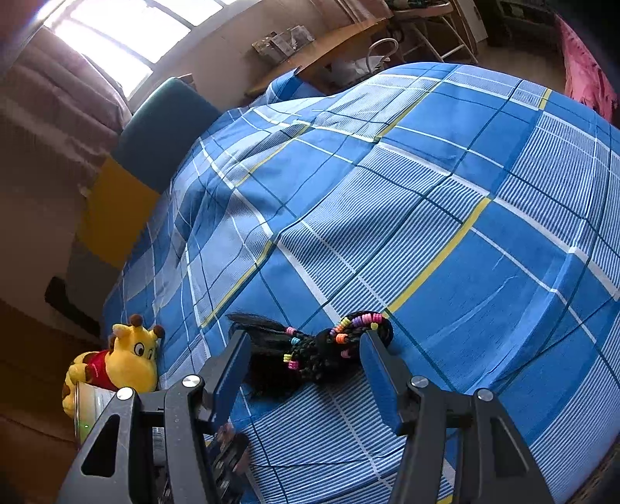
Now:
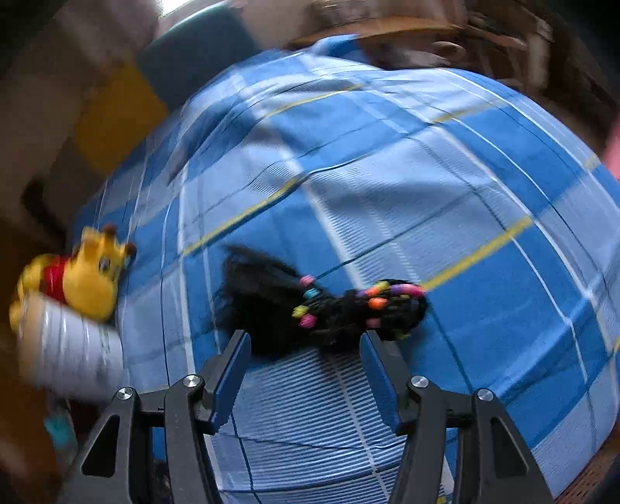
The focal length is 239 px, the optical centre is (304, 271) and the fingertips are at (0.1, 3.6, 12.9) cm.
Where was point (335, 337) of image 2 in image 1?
[319, 371]
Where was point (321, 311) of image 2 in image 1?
[302, 354]
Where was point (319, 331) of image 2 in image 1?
[304, 370]
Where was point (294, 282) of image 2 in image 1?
[282, 335]
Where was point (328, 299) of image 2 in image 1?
[306, 342]
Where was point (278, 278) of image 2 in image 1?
[269, 334]
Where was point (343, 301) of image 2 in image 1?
[316, 342]
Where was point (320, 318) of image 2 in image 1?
[302, 360]
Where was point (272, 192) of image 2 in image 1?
[257, 256]
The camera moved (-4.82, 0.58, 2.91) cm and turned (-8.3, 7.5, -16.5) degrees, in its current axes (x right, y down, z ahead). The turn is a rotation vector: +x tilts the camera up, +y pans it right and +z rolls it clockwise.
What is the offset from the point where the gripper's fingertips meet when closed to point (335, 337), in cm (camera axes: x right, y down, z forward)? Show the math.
Match in image 1: (319, 371)
Lens distortion: small
Without the rotation = (319, 371) rotated by (8.3, -7.5, 16.5) degrees = (265, 329)
Shift in x = 265 - 335 = -70 px
Pixels from centre = 265 - 304 = -39 px
Depth = (focal length * move right - pixels from centre * move ahead) / shift = (239 * (-4.82) - (-39) * 2.91) / (-70) = (-1151.98 - (-113.49)) / (-70) = -1038.49 / (-70) = 14.8 cm
Right of the camera ~ 2.0 cm
Down from the camera ~ 4.3 cm
From the fingertips = (right, down, depth) - fingertips = (2.0, 4.3, 14.8) - (0.1, 3.6, 12.9) = (1.9, 0.7, 1.9) cm
Between the fingers? no
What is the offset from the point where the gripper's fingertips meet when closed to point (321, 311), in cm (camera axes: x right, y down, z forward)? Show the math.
Match in image 1: (302, 354)
Lens distortion: small
Without the rotation = (302, 354) rotated by (8.3, -7.5, 16.5) degrees = (253, 310)
Shift in x = 253 - 321 = -68 px
Pixels from centre = 253 - 304 = -51 px
Depth = (focal length * move right - pixels from centre * move ahead) / shift = (239 * (-4.82) - (-51) * 2.91) / (-68) = (-1151.98 - (-148.41)) / (-68) = -1003.57 / (-68) = 14.8 cm
Right of the camera = (x - centre x) * depth / focal length = (321 - 304) * 14.8 / 239 = 1.1 cm
Down from the camera = (y - centre y) * depth / focal length = (311 - 271) * 14.8 / 239 = 2.5 cm
From the fingertips = (right, down, depth) - fingertips = (1.1, 2.5, 14.8) - (0.1, 3.6, 12.9) = (1.0, -1.1, 1.9) cm
Between the fingers? no
